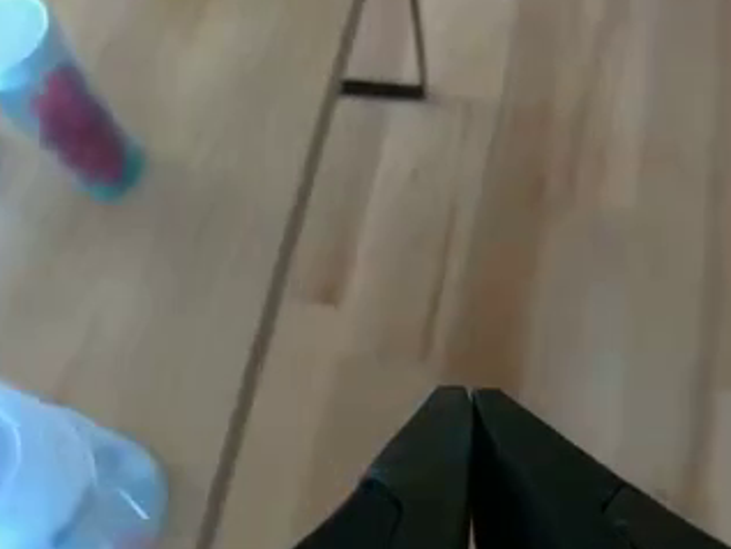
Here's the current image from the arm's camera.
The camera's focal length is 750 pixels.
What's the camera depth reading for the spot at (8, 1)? Roughly 19.6 cm.
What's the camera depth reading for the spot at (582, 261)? Roughly 35.9 cm.
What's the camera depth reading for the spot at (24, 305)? Roughly 22.5 cm.
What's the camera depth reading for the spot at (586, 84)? Roughly 40.3 cm.
